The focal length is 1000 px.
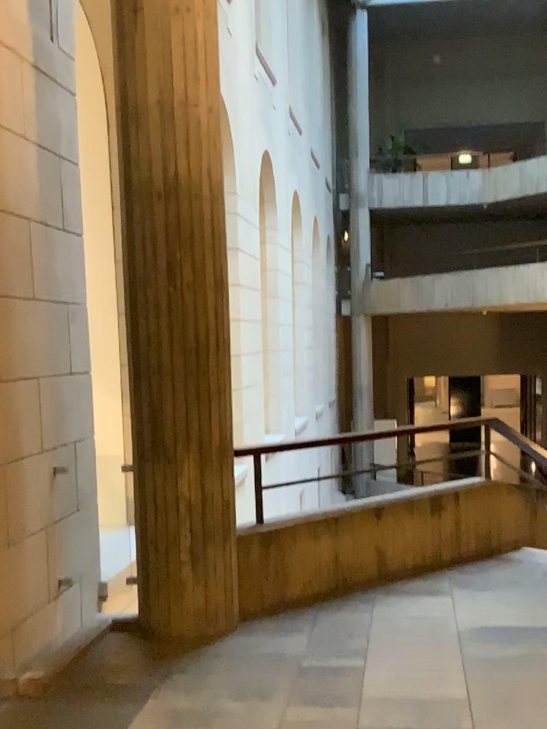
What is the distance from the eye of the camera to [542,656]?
4.52 metres

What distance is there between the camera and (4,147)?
183 inches

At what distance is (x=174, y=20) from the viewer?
505 cm

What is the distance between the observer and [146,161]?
16.6 ft

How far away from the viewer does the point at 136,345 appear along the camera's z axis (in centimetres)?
503

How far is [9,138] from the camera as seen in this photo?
4.66m

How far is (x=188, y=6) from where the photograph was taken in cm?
504

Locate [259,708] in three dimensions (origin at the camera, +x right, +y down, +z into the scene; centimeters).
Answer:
(-6, 141, 403)

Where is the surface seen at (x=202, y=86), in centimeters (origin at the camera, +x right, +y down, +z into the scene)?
(-34, -134, 501)

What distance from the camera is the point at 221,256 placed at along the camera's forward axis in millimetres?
5055

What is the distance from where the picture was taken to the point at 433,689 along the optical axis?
417 cm

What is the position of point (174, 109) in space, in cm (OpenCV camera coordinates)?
(-48, -124, 504)
